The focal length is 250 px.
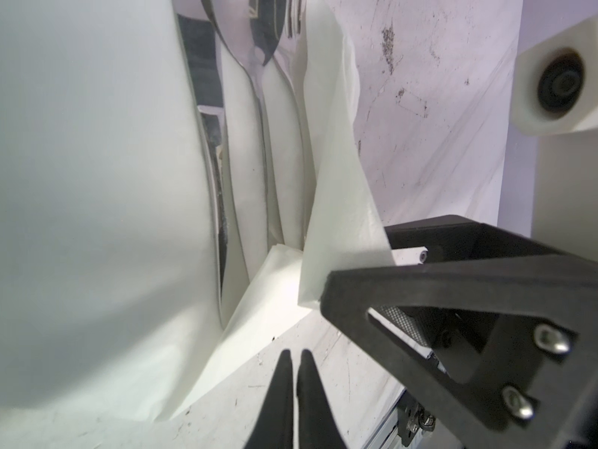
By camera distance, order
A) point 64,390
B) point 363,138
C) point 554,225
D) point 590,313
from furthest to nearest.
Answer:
point 363,138 → point 554,225 → point 64,390 → point 590,313

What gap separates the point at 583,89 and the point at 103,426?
20.4 centimetres

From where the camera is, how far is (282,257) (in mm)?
142

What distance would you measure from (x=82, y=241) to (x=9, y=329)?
31 mm

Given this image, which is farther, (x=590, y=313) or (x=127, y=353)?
(x=127, y=353)

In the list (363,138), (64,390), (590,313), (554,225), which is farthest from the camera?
(363,138)

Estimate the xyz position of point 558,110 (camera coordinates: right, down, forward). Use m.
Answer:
(0.094, -0.038, 0.090)

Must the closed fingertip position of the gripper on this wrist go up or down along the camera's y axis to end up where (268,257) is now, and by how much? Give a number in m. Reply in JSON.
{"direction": "up", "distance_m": 0.033}

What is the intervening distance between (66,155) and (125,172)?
1.6 cm

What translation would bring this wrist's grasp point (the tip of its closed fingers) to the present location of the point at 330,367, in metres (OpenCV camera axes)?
(0.025, 0.051, 0.098)

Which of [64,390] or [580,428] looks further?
[64,390]

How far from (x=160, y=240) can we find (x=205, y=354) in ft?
0.190

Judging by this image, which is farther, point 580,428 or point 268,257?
point 268,257

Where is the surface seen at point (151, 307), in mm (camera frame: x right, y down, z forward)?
(-60, 32, 104)

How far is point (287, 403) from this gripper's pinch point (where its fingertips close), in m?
0.026

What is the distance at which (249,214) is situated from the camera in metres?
0.126

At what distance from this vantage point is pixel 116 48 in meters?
0.083

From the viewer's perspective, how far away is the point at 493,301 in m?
0.071

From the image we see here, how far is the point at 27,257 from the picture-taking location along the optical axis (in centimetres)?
7.9

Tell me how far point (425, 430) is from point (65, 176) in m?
0.410

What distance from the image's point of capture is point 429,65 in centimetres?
21.5

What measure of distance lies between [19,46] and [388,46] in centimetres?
19.1

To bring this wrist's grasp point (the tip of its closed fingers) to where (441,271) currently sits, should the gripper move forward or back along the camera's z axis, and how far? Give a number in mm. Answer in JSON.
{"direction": "back", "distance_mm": 18}

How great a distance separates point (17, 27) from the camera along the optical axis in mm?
69

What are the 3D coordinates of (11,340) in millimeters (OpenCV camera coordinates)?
(-90, 34, 80)

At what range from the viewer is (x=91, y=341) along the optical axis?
0.306ft

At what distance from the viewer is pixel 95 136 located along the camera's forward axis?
84mm
